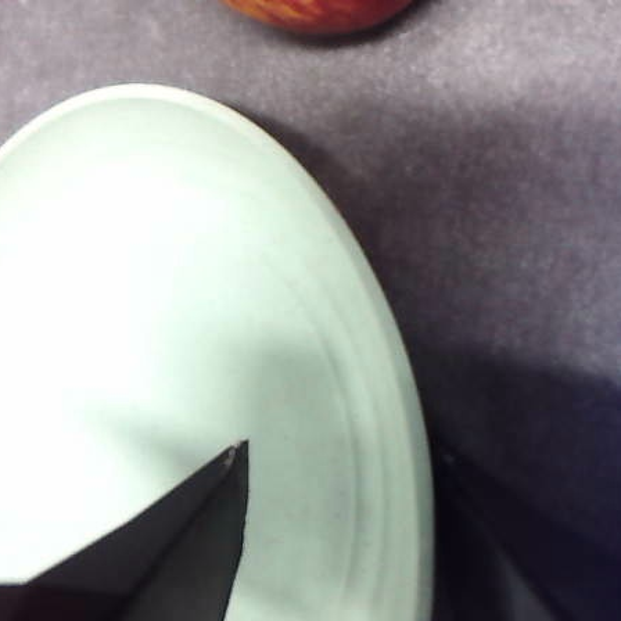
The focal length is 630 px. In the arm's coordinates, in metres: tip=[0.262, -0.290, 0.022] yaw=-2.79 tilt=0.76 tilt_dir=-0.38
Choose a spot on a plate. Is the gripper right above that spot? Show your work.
Plate: at (149, 297)
Where the gripper would land: (359, 458)
Gap right in the picture ≈ -0.070 m
Gap up in the picture ≈ 0.044 m
Picture right, in the arm's axes = (cos(yaw), sin(yaw)) = (cos(-2.79), sin(-2.79)) = (-0.939, -0.344)
Picture up, in the arm's axes = (-sin(yaw), cos(yaw)) = (0.344, -0.939)
Move = gap right * picture right + gap up * picture up = -0.070 * (-0.939, -0.344) + 0.044 * (0.344, -0.939) = (0.081, -0.017) m
Goal = tip + move = (0.262, -0.290) + (0.081, -0.017) = (0.343, -0.307) m
Length of the move = sqrt(0.081^2 + (-0.017)^2) = 0.083 m
Lined up (within 0.02 m)? 0.083 >= 0.02, so no
